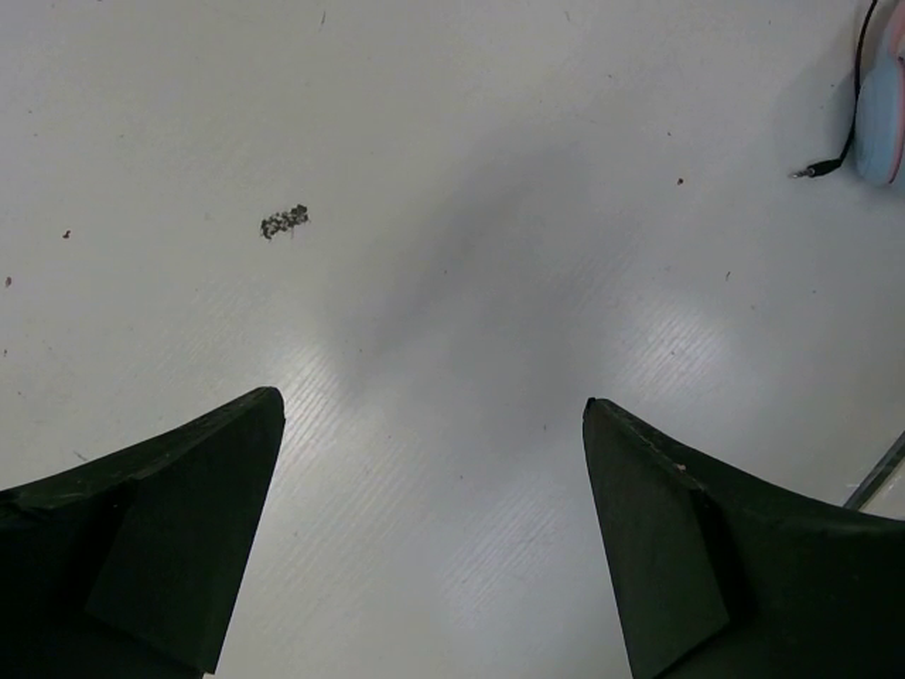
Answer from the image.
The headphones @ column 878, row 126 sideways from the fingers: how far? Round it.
My estimate is 26 cm to the right.
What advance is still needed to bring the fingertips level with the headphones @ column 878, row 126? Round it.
Still 23 cm.
